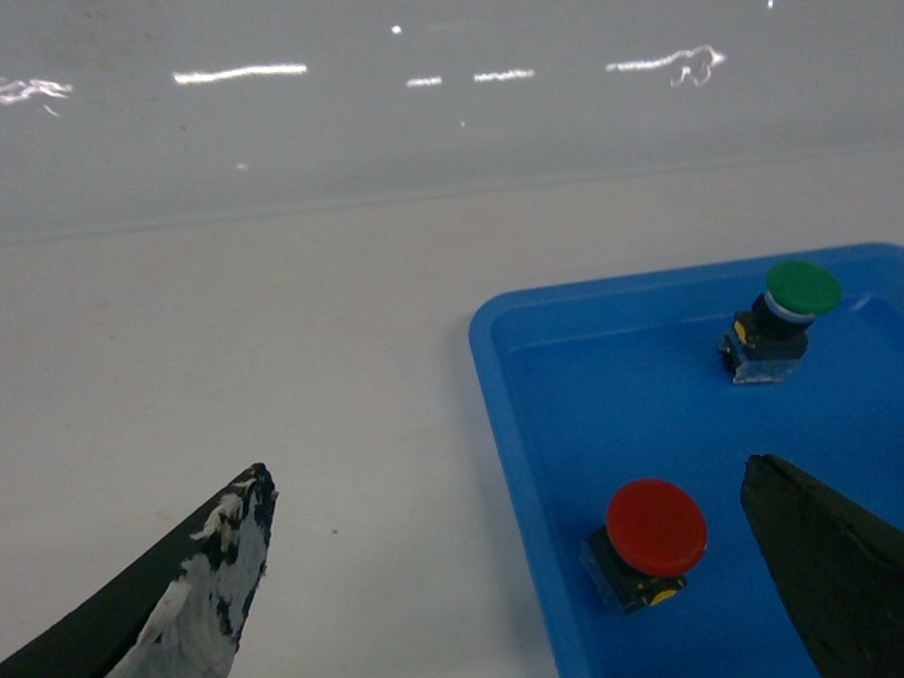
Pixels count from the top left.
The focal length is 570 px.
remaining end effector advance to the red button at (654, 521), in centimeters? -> roughly 8.1cm
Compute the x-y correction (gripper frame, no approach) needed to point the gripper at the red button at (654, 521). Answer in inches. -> 2.5in to the right; 3.8in down
